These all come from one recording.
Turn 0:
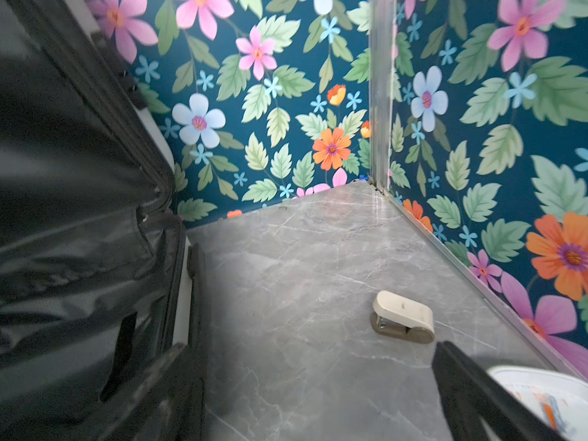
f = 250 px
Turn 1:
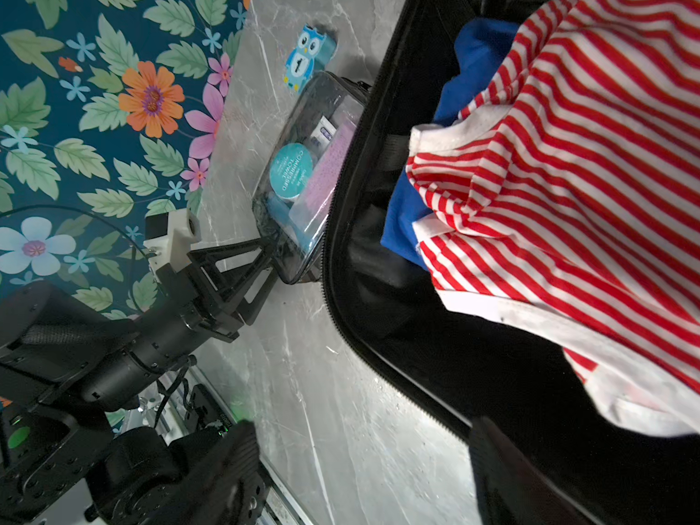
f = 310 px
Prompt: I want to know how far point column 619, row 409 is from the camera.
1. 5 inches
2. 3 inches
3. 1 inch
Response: 1

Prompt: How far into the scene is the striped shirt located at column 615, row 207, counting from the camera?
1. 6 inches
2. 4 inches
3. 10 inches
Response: 1

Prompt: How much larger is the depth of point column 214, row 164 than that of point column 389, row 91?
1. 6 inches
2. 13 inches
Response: 2

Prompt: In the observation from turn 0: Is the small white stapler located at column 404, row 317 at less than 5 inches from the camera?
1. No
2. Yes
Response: 1

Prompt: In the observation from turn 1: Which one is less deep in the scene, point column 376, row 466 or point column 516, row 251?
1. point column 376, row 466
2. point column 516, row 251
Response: 2

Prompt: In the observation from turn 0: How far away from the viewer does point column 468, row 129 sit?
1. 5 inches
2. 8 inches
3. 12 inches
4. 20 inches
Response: 3

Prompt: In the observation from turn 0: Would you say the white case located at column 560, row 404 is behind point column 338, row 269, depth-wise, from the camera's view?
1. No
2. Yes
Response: 1

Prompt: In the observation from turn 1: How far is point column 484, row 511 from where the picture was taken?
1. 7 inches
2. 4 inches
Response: 2

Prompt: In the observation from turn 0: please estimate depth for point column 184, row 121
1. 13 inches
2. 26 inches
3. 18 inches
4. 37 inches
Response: 3

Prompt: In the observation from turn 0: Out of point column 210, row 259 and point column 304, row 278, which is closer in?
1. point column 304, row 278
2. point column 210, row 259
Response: 1

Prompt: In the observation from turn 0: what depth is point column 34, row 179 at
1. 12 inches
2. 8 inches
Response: 1

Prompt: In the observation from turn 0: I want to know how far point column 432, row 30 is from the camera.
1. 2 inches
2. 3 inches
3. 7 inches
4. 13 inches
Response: 4

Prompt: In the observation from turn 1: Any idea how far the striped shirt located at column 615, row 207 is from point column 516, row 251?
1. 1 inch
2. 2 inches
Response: 2

